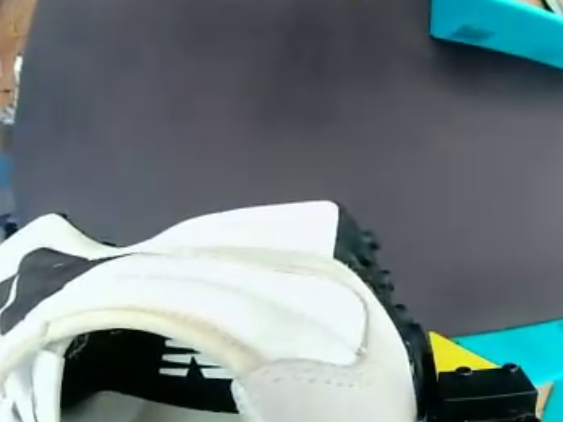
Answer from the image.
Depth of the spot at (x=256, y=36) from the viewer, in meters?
0.373 m
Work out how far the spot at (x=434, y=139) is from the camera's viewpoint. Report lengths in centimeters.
37.3 cm
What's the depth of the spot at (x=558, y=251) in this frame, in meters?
0.378 m
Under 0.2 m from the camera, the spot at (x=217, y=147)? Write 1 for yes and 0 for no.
0
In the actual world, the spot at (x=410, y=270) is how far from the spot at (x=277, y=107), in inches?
10.2 in
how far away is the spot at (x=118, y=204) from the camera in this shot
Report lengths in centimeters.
42.6 cm
